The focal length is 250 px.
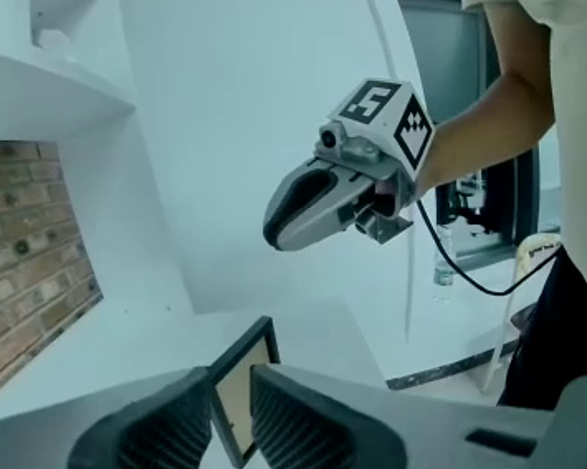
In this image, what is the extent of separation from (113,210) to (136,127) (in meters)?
0.198

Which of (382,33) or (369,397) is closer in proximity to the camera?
(369,397)

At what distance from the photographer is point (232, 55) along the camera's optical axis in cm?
69.8

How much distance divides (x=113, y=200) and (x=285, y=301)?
668 mm

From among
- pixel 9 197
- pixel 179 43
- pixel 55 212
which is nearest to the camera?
pixel 9 197

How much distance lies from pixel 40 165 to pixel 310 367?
0.783 meters

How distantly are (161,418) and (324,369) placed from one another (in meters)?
0.358

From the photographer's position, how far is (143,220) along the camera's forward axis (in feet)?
1.611

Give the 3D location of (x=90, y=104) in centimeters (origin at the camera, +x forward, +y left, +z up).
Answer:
(32.9, 35.3, 24.8)

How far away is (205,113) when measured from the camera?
72.8 cm

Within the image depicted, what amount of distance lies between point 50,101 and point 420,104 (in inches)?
19.71

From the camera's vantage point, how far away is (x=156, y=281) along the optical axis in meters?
0.532

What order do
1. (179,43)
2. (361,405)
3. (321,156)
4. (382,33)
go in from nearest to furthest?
(361,405), (321,156), (179,43), (382,33)

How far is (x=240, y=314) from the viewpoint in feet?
1.876

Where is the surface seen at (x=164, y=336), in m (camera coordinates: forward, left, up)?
(0.483, 0.281, -0.232)

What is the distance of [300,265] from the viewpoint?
2.902ft

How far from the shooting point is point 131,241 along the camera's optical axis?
0.500 m

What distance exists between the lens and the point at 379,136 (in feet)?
0.695

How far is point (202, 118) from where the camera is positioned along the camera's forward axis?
729 mm

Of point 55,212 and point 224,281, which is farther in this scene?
point 224,281

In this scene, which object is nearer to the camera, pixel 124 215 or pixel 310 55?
pixel 124 215

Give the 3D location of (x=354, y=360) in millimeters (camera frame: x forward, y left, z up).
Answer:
(389, -106, -203)

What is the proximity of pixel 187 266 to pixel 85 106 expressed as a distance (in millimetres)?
625
